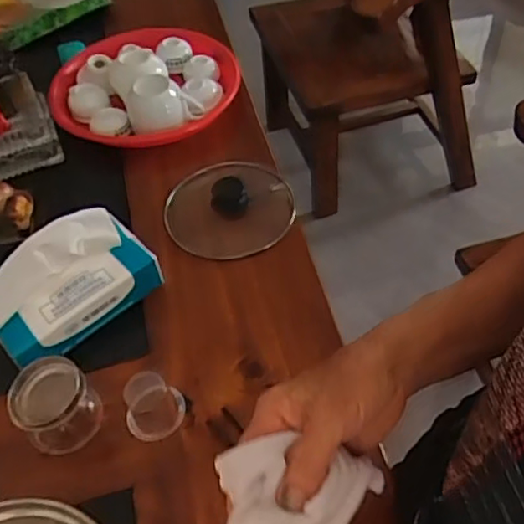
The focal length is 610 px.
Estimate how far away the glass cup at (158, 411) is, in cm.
55.4
